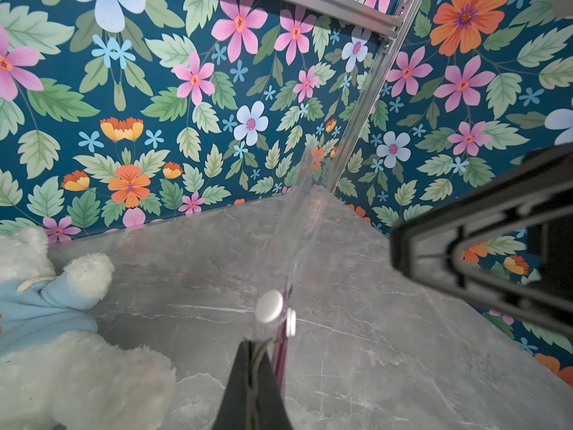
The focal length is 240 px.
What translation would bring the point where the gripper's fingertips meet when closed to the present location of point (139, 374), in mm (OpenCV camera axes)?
(-114, 77, 95)

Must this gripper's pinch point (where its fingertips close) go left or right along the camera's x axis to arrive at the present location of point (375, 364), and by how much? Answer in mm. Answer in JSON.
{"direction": "right", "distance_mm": 148}

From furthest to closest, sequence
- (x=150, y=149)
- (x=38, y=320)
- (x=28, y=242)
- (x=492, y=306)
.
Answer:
1. (x=150, y=149)
2. (x=28, y=242)
3. (x=38, y=320)
4. (x=492, y=306)

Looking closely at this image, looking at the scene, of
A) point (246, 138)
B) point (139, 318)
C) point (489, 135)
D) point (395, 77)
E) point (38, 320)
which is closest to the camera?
point (38, 320)

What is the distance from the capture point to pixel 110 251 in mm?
383

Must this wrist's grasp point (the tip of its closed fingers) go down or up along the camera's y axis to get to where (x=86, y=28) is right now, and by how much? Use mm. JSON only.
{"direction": "up", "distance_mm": 271}

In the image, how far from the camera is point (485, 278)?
0.08 metres

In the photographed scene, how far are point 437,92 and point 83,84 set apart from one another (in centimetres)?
70.0

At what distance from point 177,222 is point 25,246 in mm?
250

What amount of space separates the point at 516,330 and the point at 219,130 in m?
0.73

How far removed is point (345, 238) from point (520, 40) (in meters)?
0.47

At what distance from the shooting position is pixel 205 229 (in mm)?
491

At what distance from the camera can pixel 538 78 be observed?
0.50 metres

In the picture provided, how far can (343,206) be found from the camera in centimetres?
74.1

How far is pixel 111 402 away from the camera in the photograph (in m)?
0.17

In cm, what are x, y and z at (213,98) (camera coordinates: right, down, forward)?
(-13.6, -20.2, 42.9)

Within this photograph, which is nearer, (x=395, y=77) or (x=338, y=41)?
(x=338, y=41)

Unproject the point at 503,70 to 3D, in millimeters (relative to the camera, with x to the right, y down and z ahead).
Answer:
(414, -262, 525)

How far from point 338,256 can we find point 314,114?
33.5cm

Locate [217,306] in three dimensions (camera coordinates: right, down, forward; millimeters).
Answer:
(-112, 138, 375)

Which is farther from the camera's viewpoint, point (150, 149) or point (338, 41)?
point (338, 41)

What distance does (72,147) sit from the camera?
32.5cm

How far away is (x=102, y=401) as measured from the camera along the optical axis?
174 mm

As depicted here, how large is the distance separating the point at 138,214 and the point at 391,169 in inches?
25.87

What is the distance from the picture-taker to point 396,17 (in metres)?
0.57

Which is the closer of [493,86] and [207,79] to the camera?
[207,79]

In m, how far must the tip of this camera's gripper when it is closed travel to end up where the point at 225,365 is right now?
0.27
